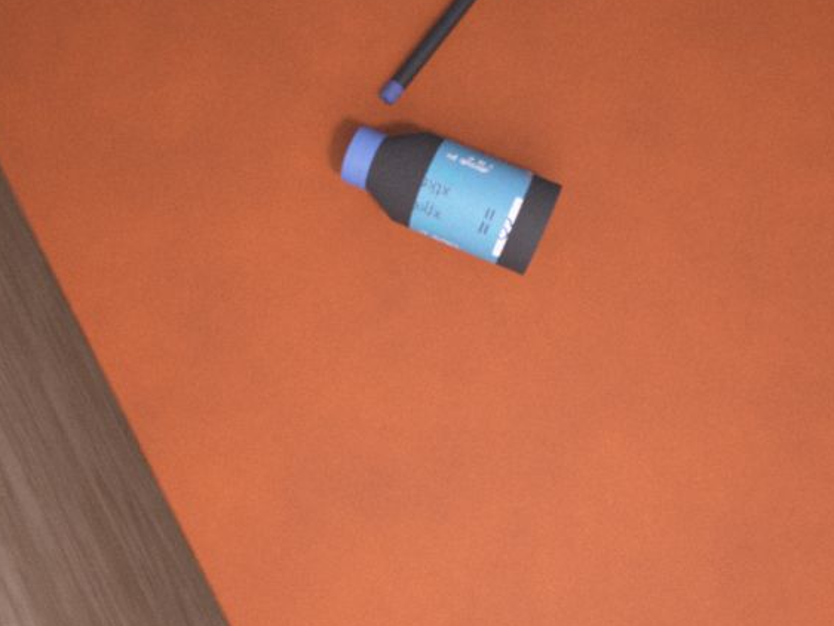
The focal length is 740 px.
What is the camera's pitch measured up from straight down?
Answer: approximately 7 deg
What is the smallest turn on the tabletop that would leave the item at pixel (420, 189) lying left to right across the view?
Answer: approximately 24 deg
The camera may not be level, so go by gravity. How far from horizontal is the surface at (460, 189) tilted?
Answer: approximately 6 deg
